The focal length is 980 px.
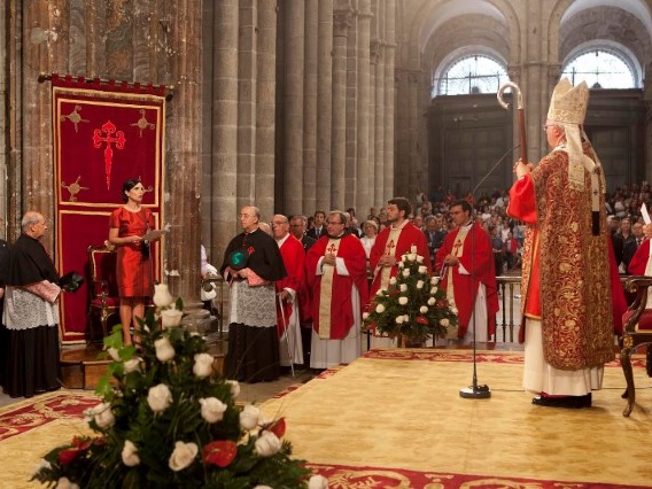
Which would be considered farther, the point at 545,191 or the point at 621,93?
the point at 621,93

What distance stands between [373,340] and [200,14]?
484cm

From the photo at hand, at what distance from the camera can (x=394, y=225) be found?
37.5 ft

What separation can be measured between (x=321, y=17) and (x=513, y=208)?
44.5 feet

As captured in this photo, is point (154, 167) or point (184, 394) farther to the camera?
point (154, 167)

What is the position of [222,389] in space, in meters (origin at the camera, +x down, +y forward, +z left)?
(0.53, 3.54, 0.38)

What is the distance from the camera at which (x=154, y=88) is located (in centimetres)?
1027

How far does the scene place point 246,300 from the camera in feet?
34.3

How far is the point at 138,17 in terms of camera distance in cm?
1066

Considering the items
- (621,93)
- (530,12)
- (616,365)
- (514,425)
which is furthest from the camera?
(621,93)

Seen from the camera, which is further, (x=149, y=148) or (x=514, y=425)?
(x=149, y=148)

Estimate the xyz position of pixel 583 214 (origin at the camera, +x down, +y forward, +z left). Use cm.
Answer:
(-21, 681, -179)

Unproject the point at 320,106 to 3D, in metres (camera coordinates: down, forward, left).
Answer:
(-2.79, 19.70, 0.10)

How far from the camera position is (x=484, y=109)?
3817 cm

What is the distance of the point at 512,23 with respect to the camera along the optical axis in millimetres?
31870

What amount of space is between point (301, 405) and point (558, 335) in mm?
1810

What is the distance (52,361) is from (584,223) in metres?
5.13

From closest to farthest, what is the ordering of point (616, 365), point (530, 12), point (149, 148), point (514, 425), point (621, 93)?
point (514, 425) < point (616, 365) < point (149, 148) < point (530, 12) < point (621, 93)

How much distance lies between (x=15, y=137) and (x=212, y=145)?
4692 millimetres

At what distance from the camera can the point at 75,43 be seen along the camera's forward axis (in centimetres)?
1029

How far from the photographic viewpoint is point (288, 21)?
60.4 feet

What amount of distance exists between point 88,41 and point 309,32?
924 centimetres

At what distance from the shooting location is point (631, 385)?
644 cm
